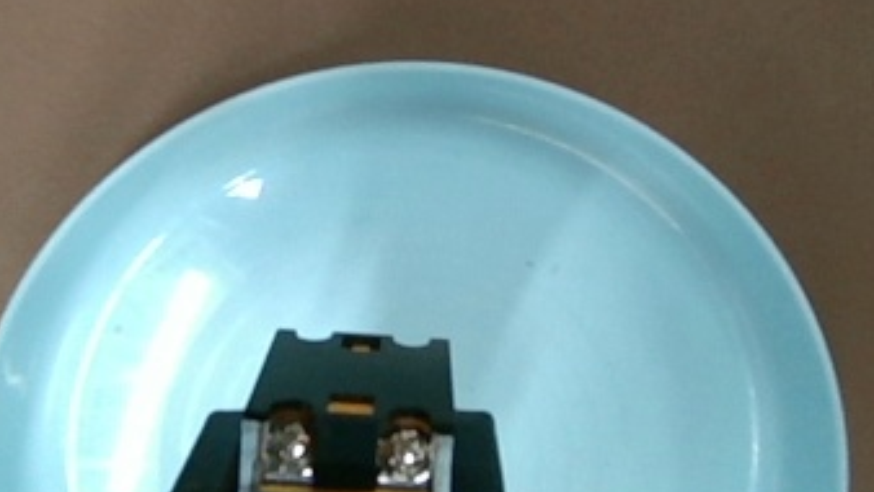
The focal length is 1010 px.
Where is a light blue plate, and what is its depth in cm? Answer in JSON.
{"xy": [490, 211], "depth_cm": 21.4}
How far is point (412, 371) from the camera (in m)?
0.146
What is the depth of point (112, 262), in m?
0.207
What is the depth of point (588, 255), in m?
0.216
